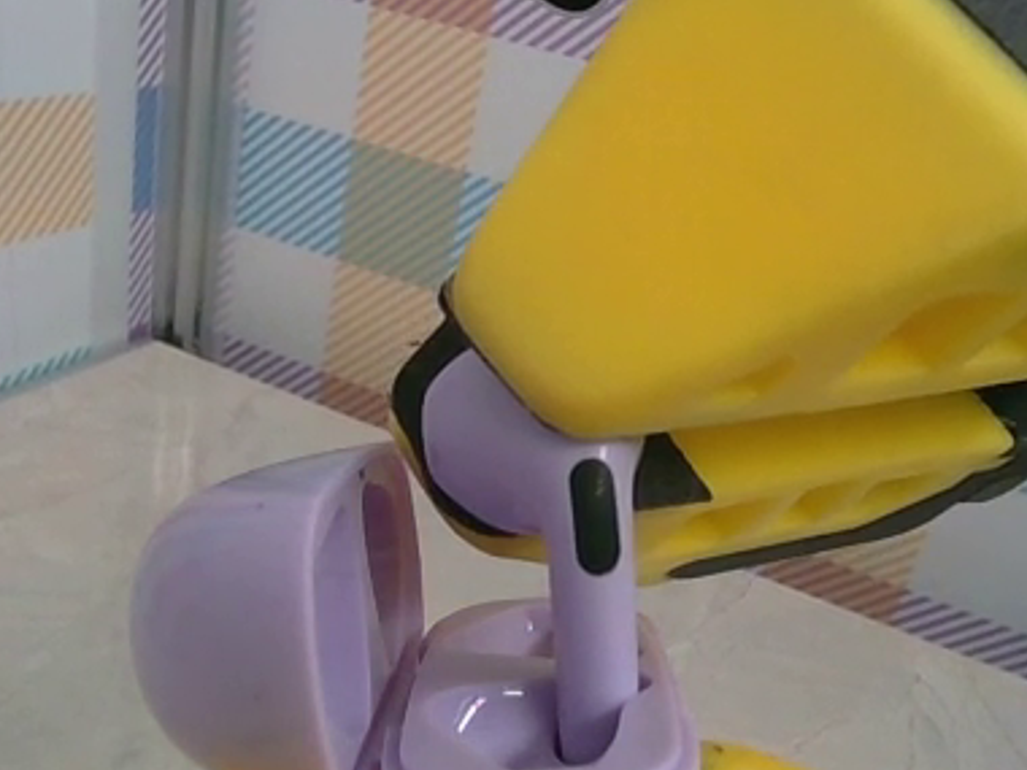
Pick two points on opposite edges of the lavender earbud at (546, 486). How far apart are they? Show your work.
Actual size ≈ 2.4 cm
Opposite edges: (491, 370), (637, 677)
Size in pixels = √((637 - 491)² + (677 - 370)²) = 340 px
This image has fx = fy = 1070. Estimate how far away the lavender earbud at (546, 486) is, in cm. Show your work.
Depth = focal length × actual size / size in pixels = 1070 × 2.4 / 340 = 7.6 cm
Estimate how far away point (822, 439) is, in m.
0.10
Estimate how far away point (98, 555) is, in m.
0.52
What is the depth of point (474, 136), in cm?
69.8
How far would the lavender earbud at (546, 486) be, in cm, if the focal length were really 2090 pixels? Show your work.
Depth = focal length × actual size / size in pixels = 2090 × 2.4 / 340 = 14.8 cm
